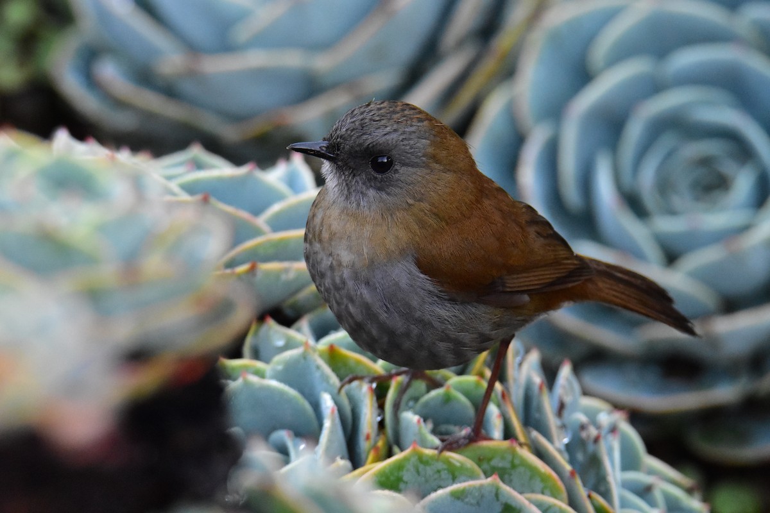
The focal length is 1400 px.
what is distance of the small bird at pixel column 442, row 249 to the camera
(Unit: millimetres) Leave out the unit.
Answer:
431
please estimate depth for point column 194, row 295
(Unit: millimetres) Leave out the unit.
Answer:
293
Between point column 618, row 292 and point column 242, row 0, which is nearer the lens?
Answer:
point column 618, row 292
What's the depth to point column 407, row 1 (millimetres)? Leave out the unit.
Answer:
581
